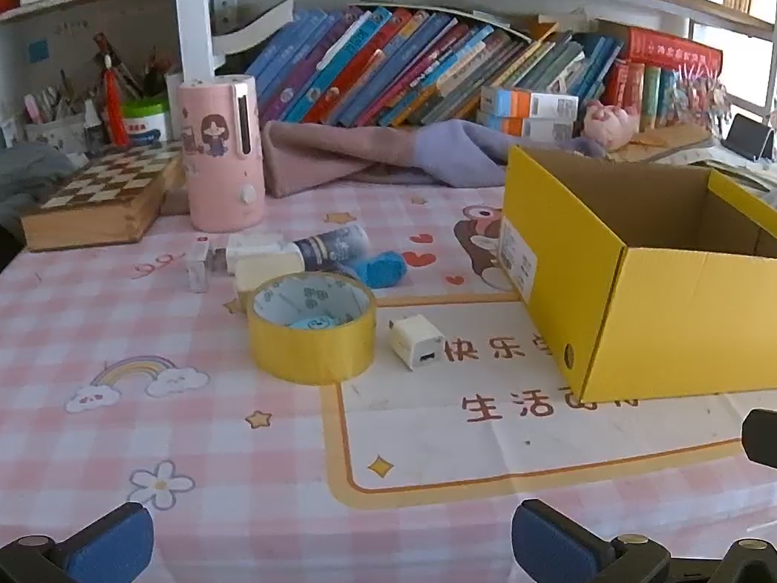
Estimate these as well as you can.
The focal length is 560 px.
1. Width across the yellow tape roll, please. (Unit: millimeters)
84
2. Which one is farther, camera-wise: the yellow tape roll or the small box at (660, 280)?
yellow tape roll
